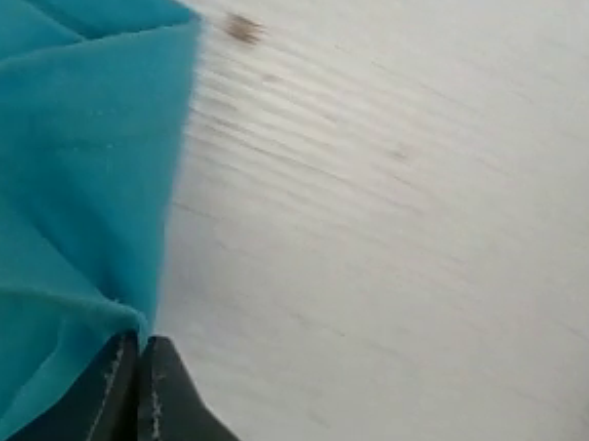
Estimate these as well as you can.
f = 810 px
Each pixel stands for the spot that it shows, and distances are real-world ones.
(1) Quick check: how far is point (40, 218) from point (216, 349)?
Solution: 0.049 m
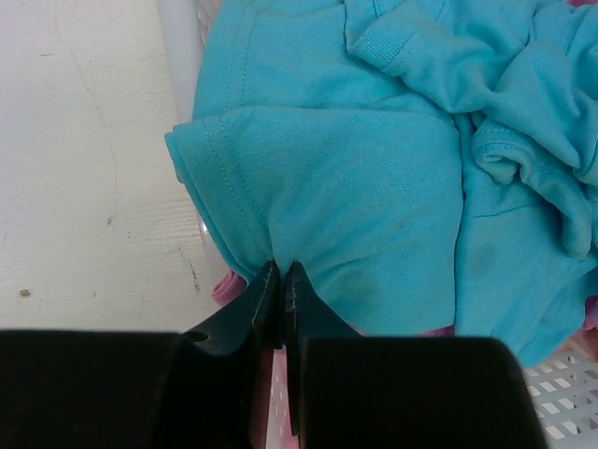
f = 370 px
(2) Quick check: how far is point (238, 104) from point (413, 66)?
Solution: 0.072 m
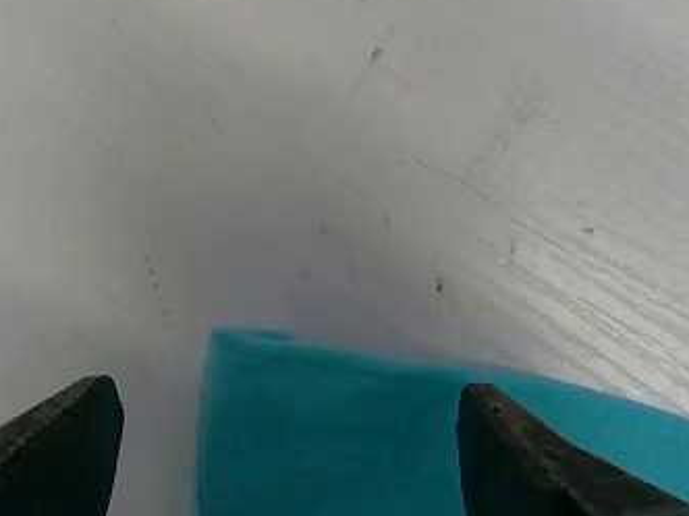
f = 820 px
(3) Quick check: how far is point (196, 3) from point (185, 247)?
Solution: 0.052 m
